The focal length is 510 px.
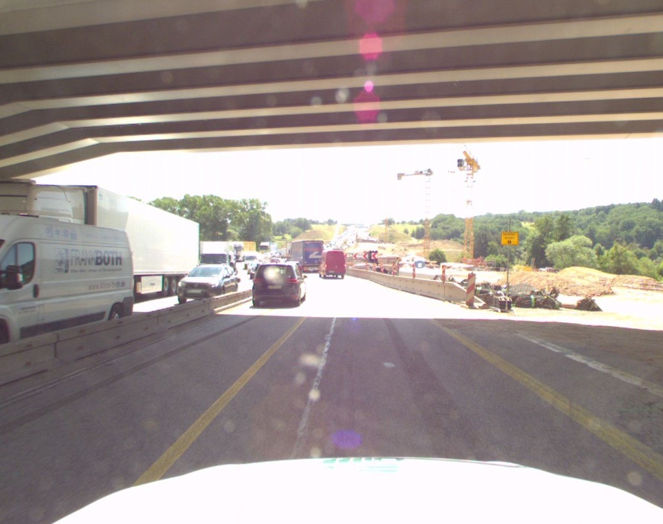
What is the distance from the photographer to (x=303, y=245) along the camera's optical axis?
207 feet

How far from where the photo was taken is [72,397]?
6168mm

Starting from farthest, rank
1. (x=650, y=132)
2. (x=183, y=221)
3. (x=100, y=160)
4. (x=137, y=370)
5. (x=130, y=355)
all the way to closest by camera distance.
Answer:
(x=183, y=221) > (x=100, y=160) > (x=650, y=132) > (x=130, y=355) > (x=137, y=370)

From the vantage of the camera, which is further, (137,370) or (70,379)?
(137,370)

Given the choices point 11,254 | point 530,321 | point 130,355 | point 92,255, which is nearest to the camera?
point 11,254

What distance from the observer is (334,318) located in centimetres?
1499

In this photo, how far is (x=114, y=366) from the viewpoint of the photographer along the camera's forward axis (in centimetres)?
810

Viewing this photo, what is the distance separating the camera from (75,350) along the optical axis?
28.1ft

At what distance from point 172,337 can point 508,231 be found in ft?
36.4

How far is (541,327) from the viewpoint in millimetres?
12346

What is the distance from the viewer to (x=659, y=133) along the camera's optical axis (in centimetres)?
1456

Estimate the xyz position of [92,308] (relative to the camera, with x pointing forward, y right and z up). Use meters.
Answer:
(10.64, -4.85, -0.93)

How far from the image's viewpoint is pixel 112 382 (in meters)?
6.94

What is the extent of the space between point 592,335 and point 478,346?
331 cm

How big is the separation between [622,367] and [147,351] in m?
7.86

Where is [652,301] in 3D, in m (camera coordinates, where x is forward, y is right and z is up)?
(29.18, 19.01, -2.31)

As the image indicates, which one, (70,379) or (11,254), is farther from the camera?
(11,254)

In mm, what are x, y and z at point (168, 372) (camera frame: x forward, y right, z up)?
(7443, -2323, -1577)

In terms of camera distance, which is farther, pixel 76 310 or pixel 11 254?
pixel 76 310

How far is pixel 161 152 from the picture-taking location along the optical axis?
62.8ft

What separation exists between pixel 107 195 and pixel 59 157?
5.02 metres

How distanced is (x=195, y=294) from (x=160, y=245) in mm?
4035

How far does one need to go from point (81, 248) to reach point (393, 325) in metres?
7.28
